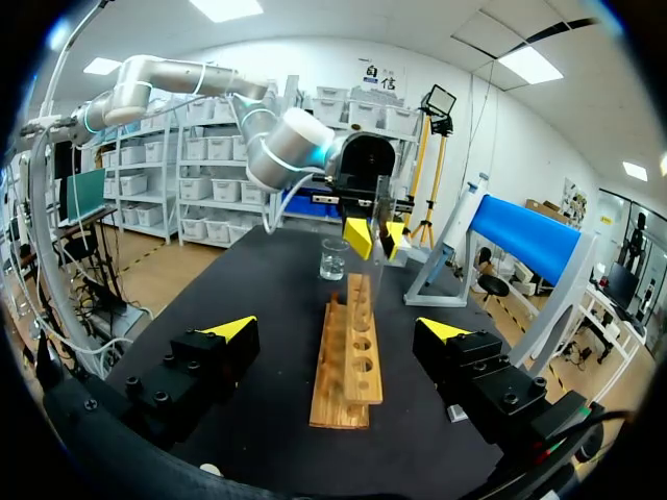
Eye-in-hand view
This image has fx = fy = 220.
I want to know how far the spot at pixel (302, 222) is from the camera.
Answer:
223 centimeters
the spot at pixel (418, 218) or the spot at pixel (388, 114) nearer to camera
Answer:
The spot at pixel (388, 114)
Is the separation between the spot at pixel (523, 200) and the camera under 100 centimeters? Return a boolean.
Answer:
False
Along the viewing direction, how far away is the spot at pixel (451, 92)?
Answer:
190 centimeters
